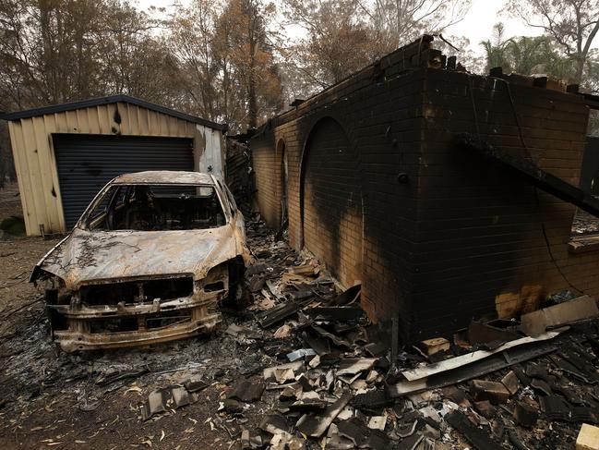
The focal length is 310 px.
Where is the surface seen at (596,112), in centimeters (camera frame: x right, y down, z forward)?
(1528, -579, 1570)

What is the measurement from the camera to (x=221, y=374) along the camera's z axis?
2980 mm

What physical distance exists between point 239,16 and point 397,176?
66.1ft

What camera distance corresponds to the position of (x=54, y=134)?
782cm

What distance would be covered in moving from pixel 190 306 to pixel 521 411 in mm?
2926

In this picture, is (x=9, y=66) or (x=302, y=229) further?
(x=9, y=66)

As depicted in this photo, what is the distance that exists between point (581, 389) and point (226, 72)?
72.5 ft

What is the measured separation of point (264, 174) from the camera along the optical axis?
9.44 m

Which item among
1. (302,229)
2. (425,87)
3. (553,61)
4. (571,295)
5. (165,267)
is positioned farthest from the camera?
(553,61)

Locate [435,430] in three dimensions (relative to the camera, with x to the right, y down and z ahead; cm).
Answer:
(103, 155, 231)

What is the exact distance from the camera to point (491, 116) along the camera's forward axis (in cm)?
278

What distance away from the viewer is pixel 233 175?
41.5 feet

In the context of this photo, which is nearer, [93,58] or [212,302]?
[212,302]

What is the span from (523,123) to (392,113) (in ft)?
4.20

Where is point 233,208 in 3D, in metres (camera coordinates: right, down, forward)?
(-1.06, -0.26, 4.87)

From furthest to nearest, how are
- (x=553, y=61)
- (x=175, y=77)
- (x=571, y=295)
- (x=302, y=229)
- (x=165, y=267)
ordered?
(x=175, y=77) → (x=553, y=61) → (x=302, y=229) → (x=571, y=295) → (x=165, y=267)

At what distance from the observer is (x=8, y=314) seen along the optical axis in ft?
13.6

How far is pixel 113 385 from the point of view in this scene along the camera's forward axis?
2.86 meters

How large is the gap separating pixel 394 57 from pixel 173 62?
68.7 ft

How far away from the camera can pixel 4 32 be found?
1246cm

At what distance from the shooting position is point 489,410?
8.03 feet

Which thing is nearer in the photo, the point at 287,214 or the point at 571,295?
the point at 571,295

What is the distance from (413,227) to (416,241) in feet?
0.42
